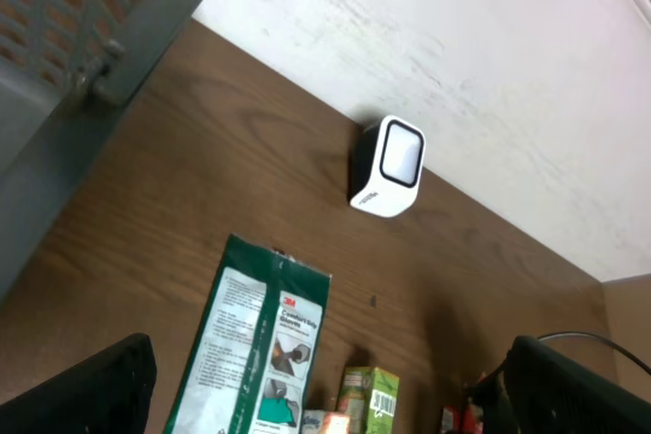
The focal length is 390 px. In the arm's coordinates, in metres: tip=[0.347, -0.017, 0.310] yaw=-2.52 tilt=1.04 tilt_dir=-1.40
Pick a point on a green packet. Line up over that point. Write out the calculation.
Green packet: at (247, 371)
Spot straight below the gripper: (102, 381)
Offset right in the image ≈ 0.126 m
Offset up in the image ≈ 0.012 m
Image right, in the arm's axes = (cos(yaw), sin(yaw)) = (cos(-2.52), sin(-2.52)) = (-0.813, -0.582)
Image up, in the arm's axes = (-sin(yaw), cos(yaw)) = (0.582, -0.813)
Move = offset right * image right + offset up * image up = 0.126 * (-0.813, -0.582) + 0.012 * (0.582, -0.813) = (-0.095, -0.083) m
Target = tip + move = (0.347, -0.017) + (-0.095, -0.083) = (0.252, -0.100) m
Distance to move = sqrt((-0.095)^2 + (-0.083)^2) = 0.126 m
Lined up to begin with (within 0.02 m)? 0.126 >= 0.02, so no
